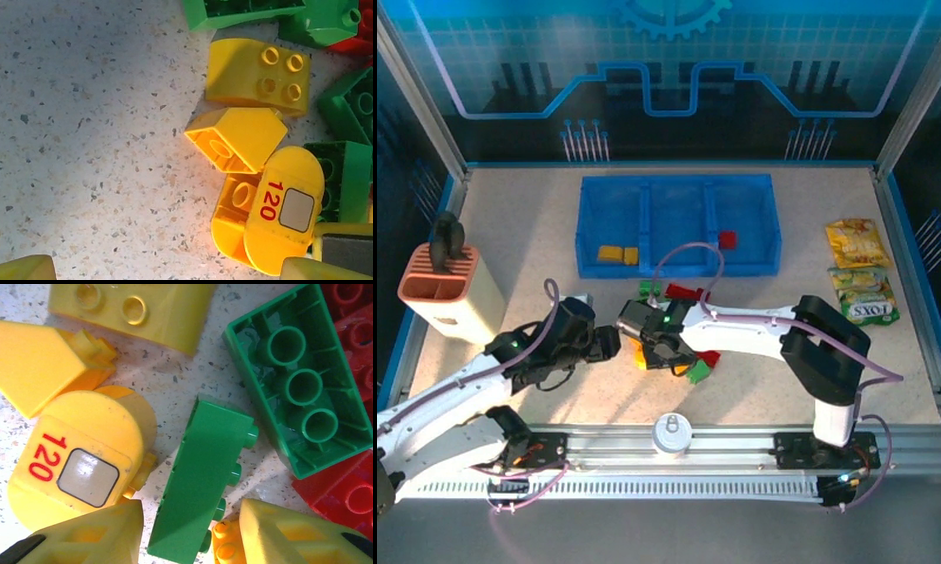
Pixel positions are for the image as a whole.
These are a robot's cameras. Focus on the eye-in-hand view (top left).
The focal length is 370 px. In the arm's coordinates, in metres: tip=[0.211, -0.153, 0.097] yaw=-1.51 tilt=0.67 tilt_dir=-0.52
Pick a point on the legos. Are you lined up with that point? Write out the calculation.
Legos: pixel (257, 85)
Going straight down, the gripper lands at: (93, 226)
Gap right in the picture ~ 0.076 m
Gap up in the picture ~ 0.069 m
Picture right, in the arm's axes = (cos(yaw), sin(yaw)) = (cos(-1.51), sin(-1.51)) = (0.061, -0.998)
Picture up, in the arm's axes = (-sin(yaw), cos(yaw)) = (0.998, 0.061)
Move = gap right * picture right + gap up * picture up = 0.076 * (0.061, -0.998) + 0.069 * (0.998, 0.061) = (0.073, -0.072) m
New position = tip + move = (0.211, -0.153) + (0.073, -0.072) = (0.284, -0.225) m
Distance to move = sqrt(0.073**2 + (-0.072)**2) = 0.103 m
Lined up (within 0.02 m)? 0.103 >= 0.02, so no
